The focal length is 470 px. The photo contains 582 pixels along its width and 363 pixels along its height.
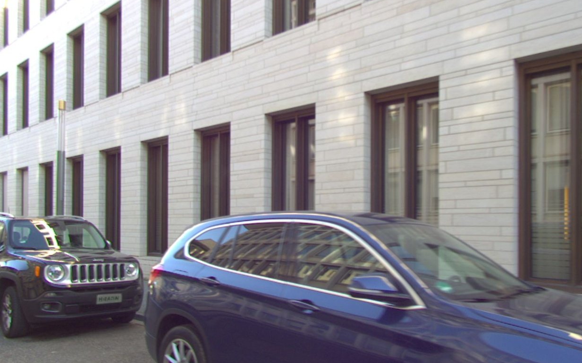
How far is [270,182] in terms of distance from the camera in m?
9.50

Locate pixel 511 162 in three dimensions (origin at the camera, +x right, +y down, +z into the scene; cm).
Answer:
(293, -24, 621)

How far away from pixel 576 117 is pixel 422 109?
7.47 feet

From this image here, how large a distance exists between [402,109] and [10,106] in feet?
59.5

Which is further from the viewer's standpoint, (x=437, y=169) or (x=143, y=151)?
(x=143, y=151)

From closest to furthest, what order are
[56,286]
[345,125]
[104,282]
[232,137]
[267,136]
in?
1. [56,286]
2. [104,282]
3. [345,125]
4. [267,136]
5. [232,137]

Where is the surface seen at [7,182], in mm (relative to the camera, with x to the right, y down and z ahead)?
(-11721, 70, 19896)

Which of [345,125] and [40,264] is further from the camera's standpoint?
[345,125]

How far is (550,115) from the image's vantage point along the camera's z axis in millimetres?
6501

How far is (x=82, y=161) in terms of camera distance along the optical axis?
15229 mm

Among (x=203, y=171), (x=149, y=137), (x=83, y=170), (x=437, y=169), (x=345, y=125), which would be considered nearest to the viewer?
(x=437, y=169)

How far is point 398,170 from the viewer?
26.5 ft

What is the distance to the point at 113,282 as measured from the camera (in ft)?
21.6

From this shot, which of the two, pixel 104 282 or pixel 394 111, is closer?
pixel 104 282

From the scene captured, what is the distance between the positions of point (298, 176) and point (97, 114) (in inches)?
325

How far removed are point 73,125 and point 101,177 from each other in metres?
2.51

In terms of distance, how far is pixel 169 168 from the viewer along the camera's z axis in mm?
12493

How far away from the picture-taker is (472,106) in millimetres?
6644

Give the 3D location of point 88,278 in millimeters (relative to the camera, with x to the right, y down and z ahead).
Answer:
(-2726, 1285, 6363)

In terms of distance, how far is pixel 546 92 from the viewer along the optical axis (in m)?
6.57

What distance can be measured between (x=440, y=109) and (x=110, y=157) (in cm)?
1052

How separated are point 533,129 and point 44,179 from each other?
1687 centimetres

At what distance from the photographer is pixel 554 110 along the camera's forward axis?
649 centimetres
